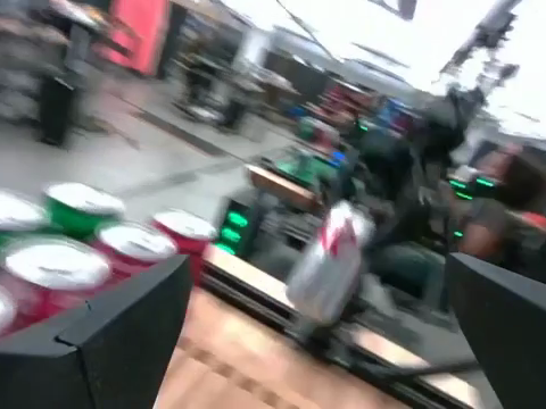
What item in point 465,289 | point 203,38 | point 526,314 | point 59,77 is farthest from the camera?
point 203,38

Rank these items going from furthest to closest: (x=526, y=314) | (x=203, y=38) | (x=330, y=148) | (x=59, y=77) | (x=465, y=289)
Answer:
(x=203, y=38)
(x=59, y=77)
(x=330, y=148)
(x=465, y=289)
(x=526, y=314)

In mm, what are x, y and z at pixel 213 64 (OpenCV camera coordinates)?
(-847, -2007, 5312)

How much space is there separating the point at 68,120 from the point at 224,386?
331.6 centimetres

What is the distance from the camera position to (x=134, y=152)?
3693mm

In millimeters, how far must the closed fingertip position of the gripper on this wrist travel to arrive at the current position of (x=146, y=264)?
210

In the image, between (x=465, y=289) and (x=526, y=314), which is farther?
(x=465, y=289)

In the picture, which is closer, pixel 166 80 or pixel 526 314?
pixel 526 314

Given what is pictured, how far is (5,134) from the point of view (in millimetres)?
2986

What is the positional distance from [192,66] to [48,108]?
2.651 m

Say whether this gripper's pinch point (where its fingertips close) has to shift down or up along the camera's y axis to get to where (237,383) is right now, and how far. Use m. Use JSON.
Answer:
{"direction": "down", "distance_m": 0.161}

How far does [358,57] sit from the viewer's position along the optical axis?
482.7 centimetres

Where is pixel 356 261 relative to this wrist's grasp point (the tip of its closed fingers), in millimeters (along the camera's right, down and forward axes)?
(92, 53, 353)

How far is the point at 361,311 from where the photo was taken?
655 mm

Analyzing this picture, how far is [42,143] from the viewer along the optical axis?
3104 mm

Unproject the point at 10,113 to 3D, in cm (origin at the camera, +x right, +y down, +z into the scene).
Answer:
(-232.6, -81.3, 334.7)

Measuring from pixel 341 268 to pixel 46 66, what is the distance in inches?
148.14

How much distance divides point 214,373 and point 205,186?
3289 mm

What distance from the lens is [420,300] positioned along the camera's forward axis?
193.1 cm

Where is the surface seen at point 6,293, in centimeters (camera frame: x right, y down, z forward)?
(-14.6, 4.9, 20.6)

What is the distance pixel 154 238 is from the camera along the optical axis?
1.025 feet

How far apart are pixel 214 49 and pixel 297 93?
4.458 ft

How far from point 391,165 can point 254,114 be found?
513.0 centimetres

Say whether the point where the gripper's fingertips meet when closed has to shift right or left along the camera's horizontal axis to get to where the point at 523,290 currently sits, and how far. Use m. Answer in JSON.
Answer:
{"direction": "right", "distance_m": 0.039}

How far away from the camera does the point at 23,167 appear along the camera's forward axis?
2664 mm

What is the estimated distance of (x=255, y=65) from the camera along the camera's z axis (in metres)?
5.221

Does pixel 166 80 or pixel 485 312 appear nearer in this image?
pixel 485 312
